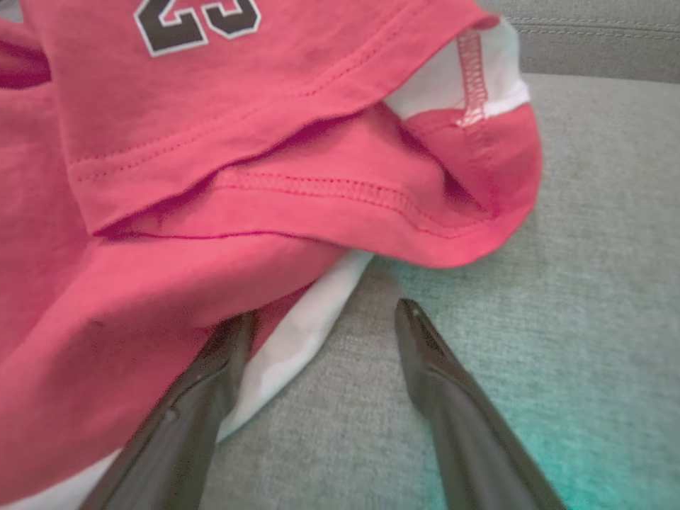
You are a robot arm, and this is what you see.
Operator: Now find how far point <233, 52> is from the garment located at <78, 212>. Measure in inches. Format: JSON
Robot: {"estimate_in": 2.6}
Operator: Is it point <564, 457> or point <374, 151> that's farther from the camera? Format: JSON
Robot: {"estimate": "point <374, 151>"}
Operator: Checking: how far is the garment located at <78, 212> from my camera right now in inches? Format: JSON
Robot: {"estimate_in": 3.7}
Operator: What is the depth value of point <233, 52> in inches? Format: JSON
Robot: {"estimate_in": 4.3}
Operator: For the log: distance between point <564, 457> and point <252, 78> in inches? Format: JSON
Robot: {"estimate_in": 5.1}
Operator: Let me know the depth of point <273, 334>. Measure in inches. Format: JSON
Robot: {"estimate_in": 3.8}
Operator: What is the distance between point <516, 346> and point <374, 151>, measured point to point in inches? Format: JSON
Robot: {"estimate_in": 2.6}
